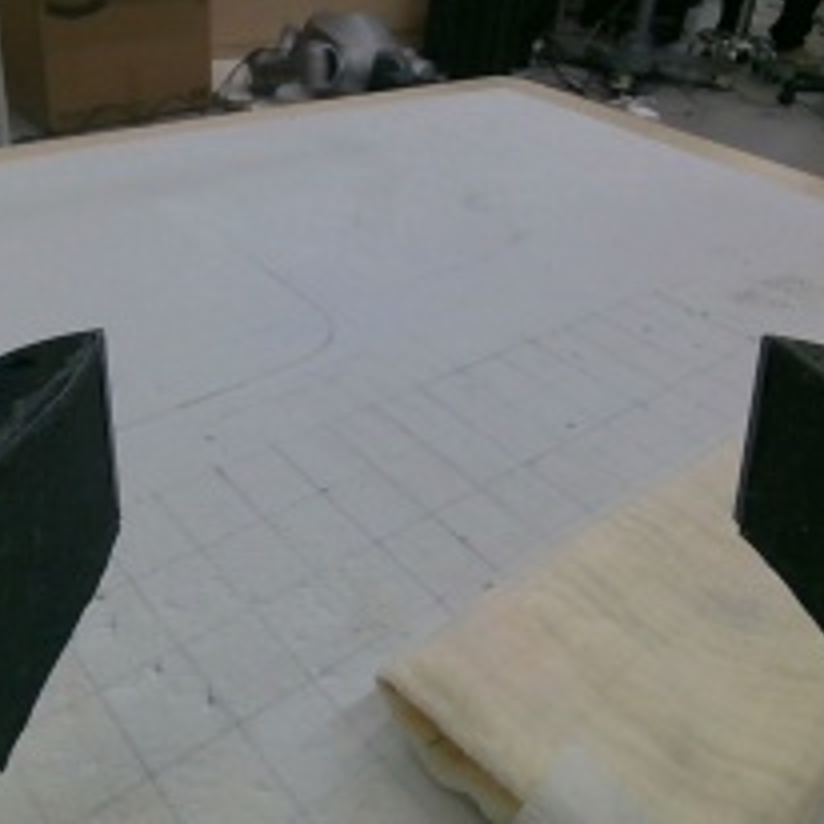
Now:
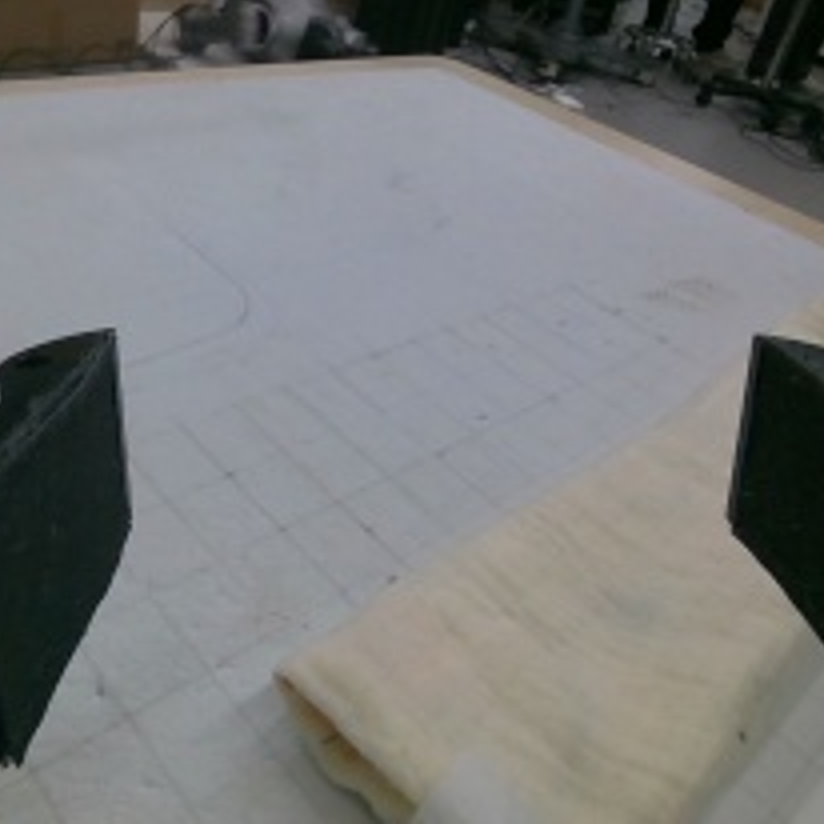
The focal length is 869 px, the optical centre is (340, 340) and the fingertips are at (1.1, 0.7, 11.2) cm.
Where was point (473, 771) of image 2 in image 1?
[579, 768]
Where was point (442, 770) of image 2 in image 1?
[548, 767]
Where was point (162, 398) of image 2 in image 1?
[254, 420]
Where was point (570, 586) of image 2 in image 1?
[669, 586]
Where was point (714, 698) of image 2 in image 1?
out of view
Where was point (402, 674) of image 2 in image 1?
[502, 675]
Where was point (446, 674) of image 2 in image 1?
[546, 674]
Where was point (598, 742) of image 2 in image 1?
[708, 739]
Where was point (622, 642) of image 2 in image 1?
[727, 640]
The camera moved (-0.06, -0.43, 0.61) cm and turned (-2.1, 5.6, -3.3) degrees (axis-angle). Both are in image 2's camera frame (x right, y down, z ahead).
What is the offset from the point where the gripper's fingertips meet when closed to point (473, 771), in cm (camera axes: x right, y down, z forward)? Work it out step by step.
In image 1: (579, 768)
Lens distortion: small
With the camera's turn undone = (579, 768) rotated by (2.1, -5.6, 3.3) degrees = (464, 731)
Disparity in y = 731 - 771 = -40 px
Pixels from centre = 731 - 340 = 391 px
Depth = (focal length * move down - pixels from centre * move ahead) / disparity = (869 * (-0.43) - 391 * 0.61) / (-40) = (-373.67 - 238.51) / (-40) = -612.18 / (-40) = 15.3 cm
Right of the camera = (x - centre x) * depth / focal length = (473 - 340) * 15.3 / 869 = 2.3 cm
Down from the camera = (y - centre y) * depth / focal length = (771 - 340) * 15.3 / 869 = 7.6 cm
Offset = (right, down, depth) - fingertips = (2.3, 7.6, 15.3) - (1.1, 0.7, 11.2) = (1.2, 6.9, 4.1) cm
Would the fingertips close on that exact spot? no
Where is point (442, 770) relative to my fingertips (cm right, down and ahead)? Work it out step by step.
In image 1: (548, 767)
Lens distortion: small
With the camera's turn undone = (548, 767) rotated by (2.1, -5.6, 3.3) degrees = (434, 730)
Disparity in y = 730 - 770 = -40 px
Pixels from centre = 730 - 340 = 390 px
Depth = (focal length * move down - pixels from centre * move ahead) / disparity = (869 * (-0.43) - 390 * 0.61) / (-40) = (-373.67 - 237.9) / (-40) = -611.57 / (-40) = 15.3 cm
Right of the camera = (x - centre x) * depth / focal length = (442 - 340) * 15.3 / 869 = 1.8 cm
Down from the camera = (y - centre y) * depth / focal length = (770 - 340) * 15.3 / 869 = 7.6 cm
Offset = (right, down, depth) - fingertips = (1.8, 7.6, 15.3) - (1.1, 0.7, 11.2) = (0.7, 6.9, 4.1) cm
Would the fingertips close on that exact spot? no
